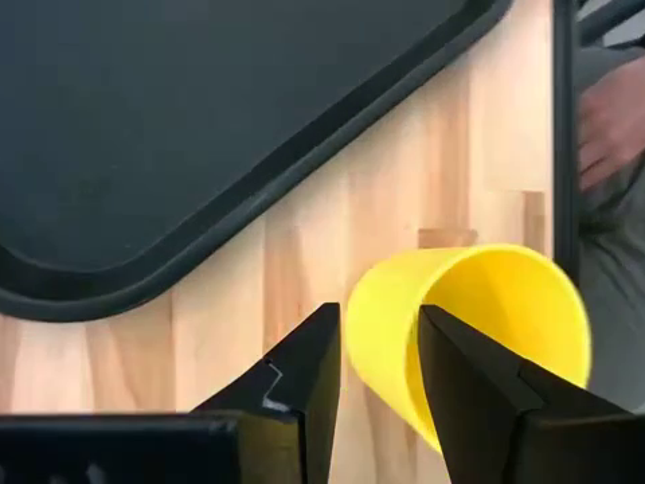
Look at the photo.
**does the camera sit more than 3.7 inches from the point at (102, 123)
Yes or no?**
Yes.

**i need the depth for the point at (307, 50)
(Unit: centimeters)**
26.9 centimeters from the camera.

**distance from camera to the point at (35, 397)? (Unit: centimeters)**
21.4 centimeters or so.

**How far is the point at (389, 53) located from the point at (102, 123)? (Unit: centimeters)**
Roughly 17.8 centimeters in a straight line.

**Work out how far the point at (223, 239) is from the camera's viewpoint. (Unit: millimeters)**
223 millimeters, roughly.

